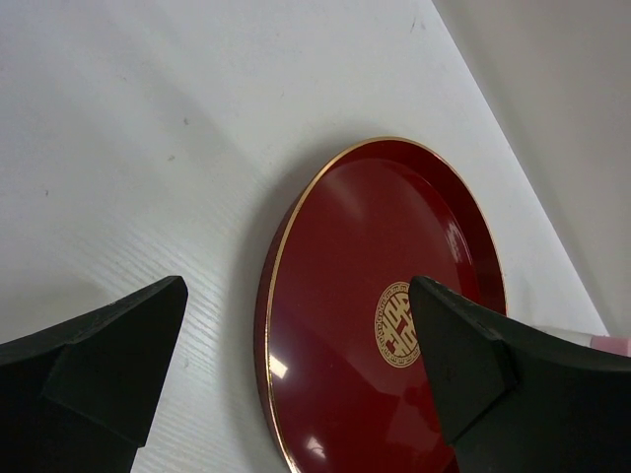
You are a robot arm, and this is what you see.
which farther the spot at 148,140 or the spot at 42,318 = spot at 148,140
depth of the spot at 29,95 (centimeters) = 17.1
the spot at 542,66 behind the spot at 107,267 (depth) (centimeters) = 27.5
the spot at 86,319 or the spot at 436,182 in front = spot at 86,319
